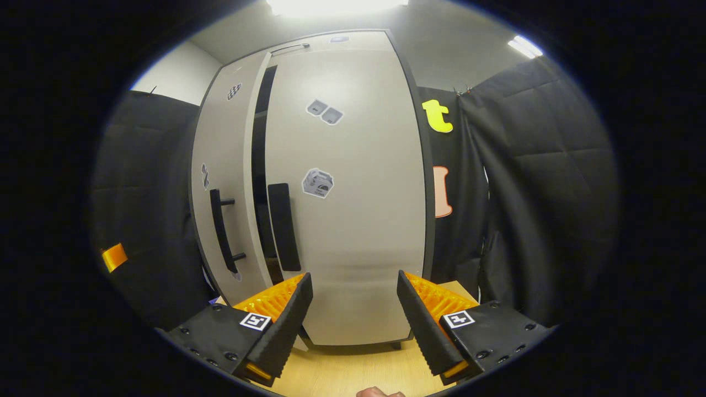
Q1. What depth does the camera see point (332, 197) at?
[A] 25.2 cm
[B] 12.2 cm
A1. A

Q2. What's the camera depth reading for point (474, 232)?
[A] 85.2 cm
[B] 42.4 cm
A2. A

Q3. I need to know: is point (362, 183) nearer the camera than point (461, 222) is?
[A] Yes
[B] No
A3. A

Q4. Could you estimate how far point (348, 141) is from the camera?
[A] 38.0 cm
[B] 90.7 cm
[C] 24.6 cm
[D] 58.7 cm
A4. C

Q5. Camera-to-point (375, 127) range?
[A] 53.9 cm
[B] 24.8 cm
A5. B

